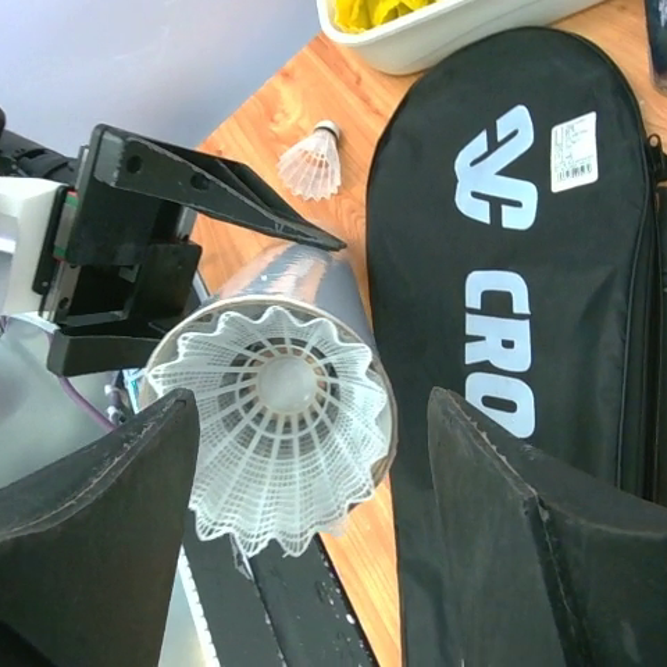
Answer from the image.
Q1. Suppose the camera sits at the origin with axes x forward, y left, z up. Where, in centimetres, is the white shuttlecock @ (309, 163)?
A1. (59.4, 0.4, 16.6)

